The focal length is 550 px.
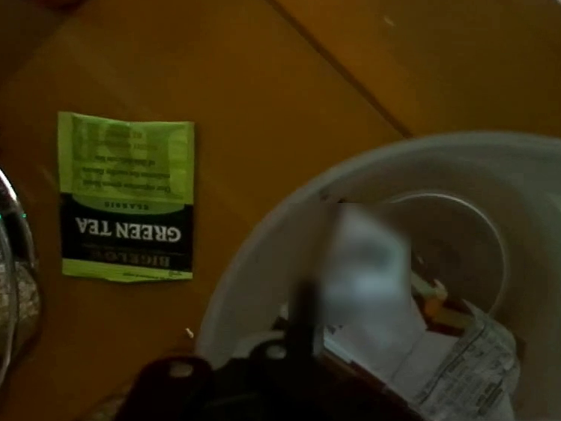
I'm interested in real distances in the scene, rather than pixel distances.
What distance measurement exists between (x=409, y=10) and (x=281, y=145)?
0.261 ft

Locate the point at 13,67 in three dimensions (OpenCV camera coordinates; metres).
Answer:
(-0.123, -0.066, 0.281)

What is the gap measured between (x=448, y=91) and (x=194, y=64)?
0.114 m

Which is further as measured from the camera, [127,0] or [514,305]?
[127,0]

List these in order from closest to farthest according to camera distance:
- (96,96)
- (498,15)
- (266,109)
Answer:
(498,15)
(266,109)
(96,96)

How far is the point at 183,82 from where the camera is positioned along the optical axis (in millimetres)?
260

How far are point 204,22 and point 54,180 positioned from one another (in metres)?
0.104

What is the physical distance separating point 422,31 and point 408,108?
3.2 cm

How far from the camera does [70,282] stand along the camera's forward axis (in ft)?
0.933

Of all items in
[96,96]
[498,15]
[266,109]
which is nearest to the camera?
[498,15]

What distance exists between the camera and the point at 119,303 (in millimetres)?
278

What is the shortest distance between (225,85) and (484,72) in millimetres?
114

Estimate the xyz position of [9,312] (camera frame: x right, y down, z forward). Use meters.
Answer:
(-0.109, 0.042, 0.241)

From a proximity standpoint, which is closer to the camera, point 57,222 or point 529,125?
point 529,125

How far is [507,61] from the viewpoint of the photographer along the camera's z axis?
221mm

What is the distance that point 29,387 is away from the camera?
29.6 cm

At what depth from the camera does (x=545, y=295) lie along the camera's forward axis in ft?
0.720

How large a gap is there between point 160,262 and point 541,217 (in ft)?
0.567

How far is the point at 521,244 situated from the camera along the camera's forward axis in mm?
220

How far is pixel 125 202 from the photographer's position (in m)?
0.270

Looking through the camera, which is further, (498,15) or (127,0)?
(127,0)

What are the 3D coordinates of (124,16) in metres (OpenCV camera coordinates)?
(-0.069, -0.087, 0.264)

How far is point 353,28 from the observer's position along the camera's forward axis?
9.33 inches
